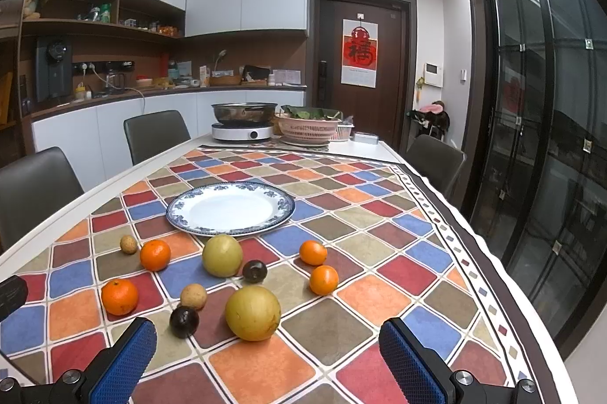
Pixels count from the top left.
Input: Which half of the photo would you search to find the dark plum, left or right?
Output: Left
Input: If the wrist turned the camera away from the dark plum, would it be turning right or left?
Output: Right
